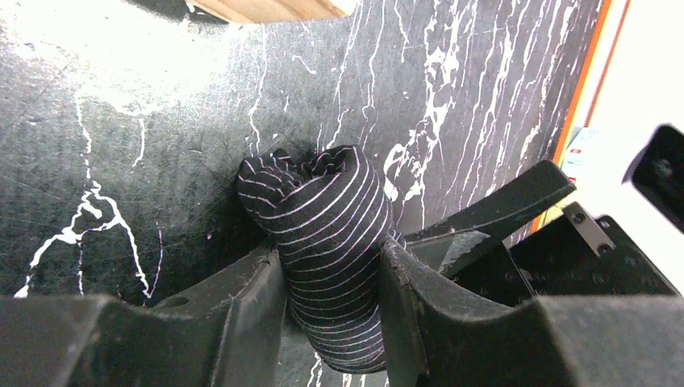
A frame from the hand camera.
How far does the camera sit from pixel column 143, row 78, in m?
0.095
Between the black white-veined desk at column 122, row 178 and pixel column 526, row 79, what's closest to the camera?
black white-veined desk at column 122, row 178
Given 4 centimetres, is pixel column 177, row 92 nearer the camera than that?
No
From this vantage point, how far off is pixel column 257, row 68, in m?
0.120
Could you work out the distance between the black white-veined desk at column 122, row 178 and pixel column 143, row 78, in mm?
28
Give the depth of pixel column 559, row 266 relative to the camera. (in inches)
7.2
